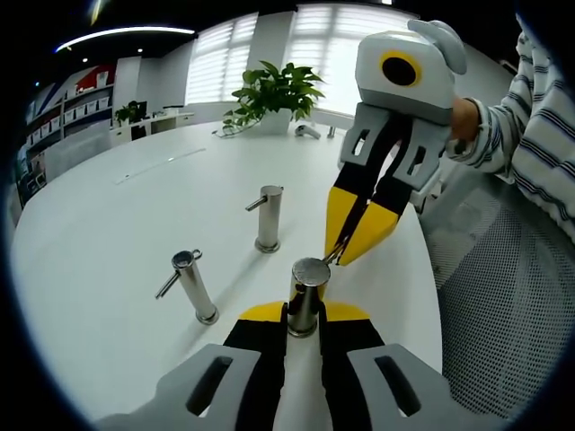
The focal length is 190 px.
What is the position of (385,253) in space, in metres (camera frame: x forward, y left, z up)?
(0.218, -0.107, -0.042)

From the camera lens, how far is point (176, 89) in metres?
2.83

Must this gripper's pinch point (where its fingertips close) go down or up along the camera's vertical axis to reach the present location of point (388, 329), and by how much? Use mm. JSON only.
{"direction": "down", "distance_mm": 36}

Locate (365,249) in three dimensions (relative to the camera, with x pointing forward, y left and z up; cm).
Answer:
(11.4, -4.1, -1.9)

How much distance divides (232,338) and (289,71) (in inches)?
37.08

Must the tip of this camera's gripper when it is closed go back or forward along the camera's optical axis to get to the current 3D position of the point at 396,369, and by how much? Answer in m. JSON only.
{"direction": "back", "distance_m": 0.072}

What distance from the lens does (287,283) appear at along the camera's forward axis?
0.16 meters

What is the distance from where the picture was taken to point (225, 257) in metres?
0.17

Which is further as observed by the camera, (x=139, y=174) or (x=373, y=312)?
(x=139, y=174)

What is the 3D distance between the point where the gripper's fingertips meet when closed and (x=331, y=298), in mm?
48

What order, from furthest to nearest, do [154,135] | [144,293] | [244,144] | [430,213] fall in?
[154,135], [244,144], [430,213], [144,293]

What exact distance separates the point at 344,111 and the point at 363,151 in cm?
241.0

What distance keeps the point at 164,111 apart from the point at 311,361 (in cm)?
415.5

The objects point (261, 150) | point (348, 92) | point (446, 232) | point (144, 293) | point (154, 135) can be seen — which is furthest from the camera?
point (348, 92)

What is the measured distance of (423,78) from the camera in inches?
3.00

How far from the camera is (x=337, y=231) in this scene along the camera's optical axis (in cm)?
12.3

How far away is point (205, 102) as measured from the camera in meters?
2.78

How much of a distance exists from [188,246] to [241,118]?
60.8cm

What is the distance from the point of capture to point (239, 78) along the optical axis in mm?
2390

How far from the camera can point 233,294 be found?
0.14 meters

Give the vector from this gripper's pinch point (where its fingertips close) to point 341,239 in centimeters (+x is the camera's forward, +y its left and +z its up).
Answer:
(0.8, -2.4, 4.6)

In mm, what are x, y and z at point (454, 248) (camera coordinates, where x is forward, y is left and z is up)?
(235, -253, -47)

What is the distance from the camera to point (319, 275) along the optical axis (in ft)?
0.32

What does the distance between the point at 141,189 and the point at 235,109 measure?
3081mm

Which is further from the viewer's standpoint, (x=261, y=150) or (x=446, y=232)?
(x=261, y=150)

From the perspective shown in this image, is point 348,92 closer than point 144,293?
No

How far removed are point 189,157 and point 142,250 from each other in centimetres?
34.2
